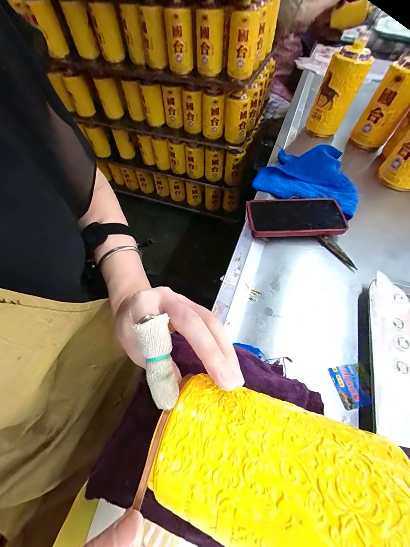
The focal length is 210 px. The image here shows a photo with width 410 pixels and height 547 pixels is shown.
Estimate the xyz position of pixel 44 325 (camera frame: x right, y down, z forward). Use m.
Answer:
(-0.117, 0.038, 0.156)

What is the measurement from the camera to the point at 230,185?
106.5cm

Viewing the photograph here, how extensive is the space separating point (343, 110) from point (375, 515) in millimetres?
718

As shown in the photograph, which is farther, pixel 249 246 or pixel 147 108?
pixel 147 108

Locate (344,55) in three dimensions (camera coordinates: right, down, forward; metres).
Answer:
(0.322, -0.503, 0.491)

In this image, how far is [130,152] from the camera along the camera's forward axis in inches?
45.37

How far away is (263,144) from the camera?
5.471 ft

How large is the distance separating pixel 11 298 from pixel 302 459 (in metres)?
0.20

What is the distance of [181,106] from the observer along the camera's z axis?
87.6cm

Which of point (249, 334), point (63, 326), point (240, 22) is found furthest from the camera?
point (240, 22)

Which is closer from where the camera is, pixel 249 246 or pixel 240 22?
pixel 249 246

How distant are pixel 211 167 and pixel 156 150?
29.8 centimetres

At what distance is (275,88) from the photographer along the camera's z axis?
119.7 cm

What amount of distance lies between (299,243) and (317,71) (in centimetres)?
94.4

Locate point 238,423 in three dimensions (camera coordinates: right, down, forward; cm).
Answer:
(2.2, 9.9, 14.1)

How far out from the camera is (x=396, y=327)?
295mm

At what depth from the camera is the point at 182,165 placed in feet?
3.47

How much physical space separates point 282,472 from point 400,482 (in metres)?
0.06

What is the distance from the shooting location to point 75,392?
10.64 inches

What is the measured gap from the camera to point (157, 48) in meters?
0.74

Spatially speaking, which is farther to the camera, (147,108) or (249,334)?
(147,108)

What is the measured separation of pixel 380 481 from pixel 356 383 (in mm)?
177

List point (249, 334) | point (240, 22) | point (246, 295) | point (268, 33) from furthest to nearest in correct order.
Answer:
point (268, 33), point (240, 22), point (246, 295), point (249, 334)
